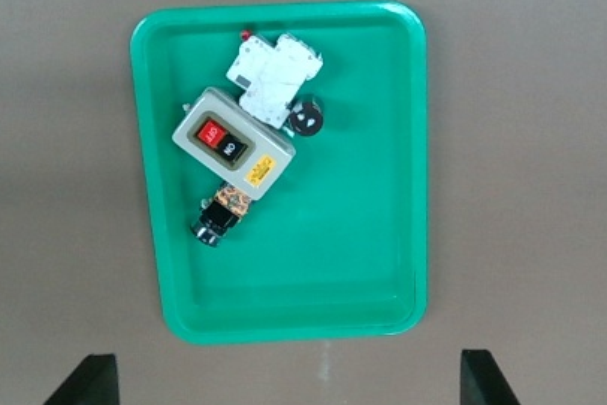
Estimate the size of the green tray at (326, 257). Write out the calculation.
Physical size: about 33.3 cm
Edge pixels: (276, 4), (289, 339)
Size in pixels = sqrt((289 - 276)^2 + (339 - 4)^2) = 335 px
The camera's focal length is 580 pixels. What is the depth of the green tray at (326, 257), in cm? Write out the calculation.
Depth = focal length * physical size / size in pixels = 580 * 33.3 / 335 = 57.7 cm
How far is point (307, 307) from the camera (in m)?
0.61
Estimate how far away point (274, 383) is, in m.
0.64
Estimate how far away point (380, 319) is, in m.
0.60
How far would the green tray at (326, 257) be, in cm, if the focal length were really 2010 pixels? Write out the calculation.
Depth = focal length * physical size / size in pixels = 2010 * 33.3 / 335 = 199.8 cm
